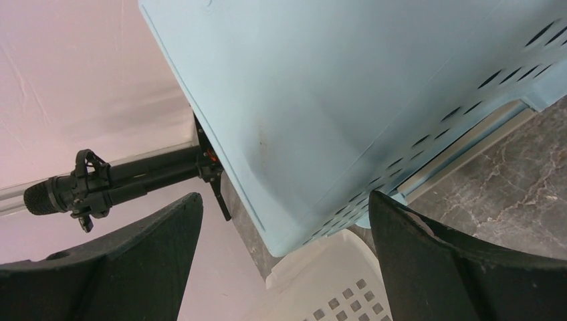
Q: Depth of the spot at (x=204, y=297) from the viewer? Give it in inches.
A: 18.9 inches
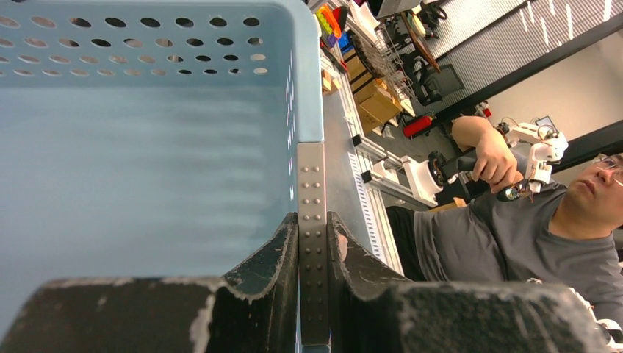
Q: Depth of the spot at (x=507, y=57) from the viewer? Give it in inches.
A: 143.0 inches
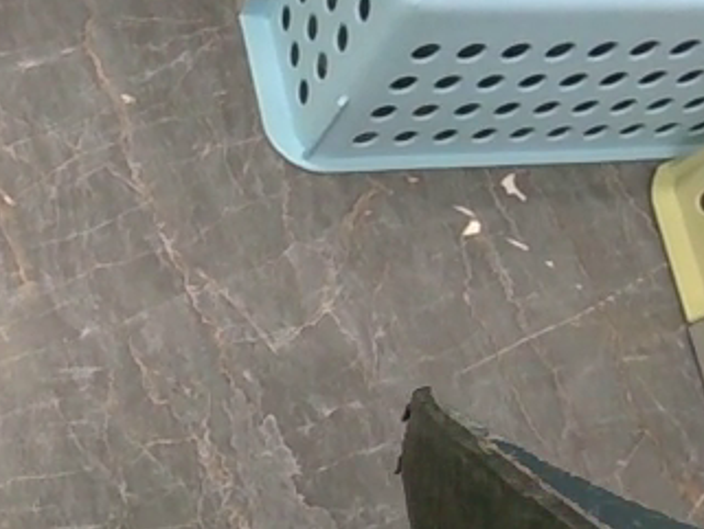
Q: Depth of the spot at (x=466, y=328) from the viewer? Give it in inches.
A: 13.1 inches
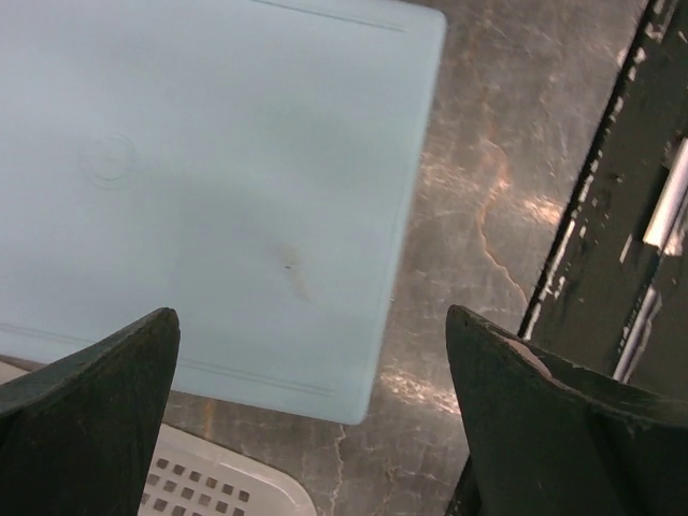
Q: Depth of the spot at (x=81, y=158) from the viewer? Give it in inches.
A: 7.7 inches
